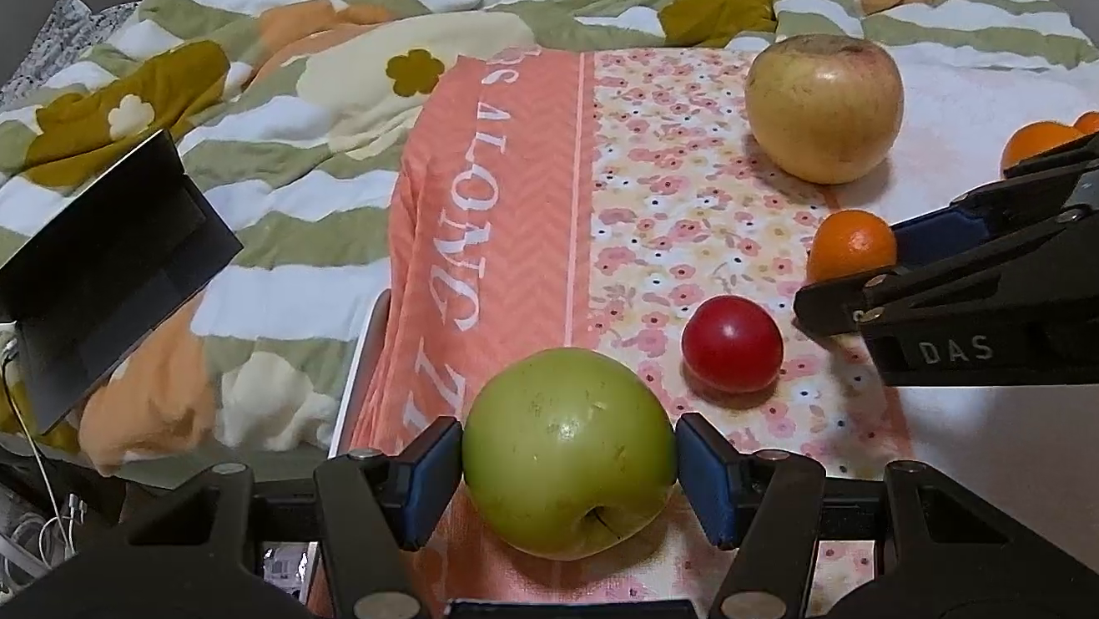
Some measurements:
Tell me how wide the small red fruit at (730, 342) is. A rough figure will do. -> 3 centimetres
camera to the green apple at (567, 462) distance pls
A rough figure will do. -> 13 centimetres
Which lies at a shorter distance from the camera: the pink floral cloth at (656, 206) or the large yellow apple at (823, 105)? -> The large yellow apple
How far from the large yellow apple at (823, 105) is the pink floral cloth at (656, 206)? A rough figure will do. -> 8 centimetres
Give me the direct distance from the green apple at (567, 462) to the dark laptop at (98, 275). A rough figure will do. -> 66 centimetres
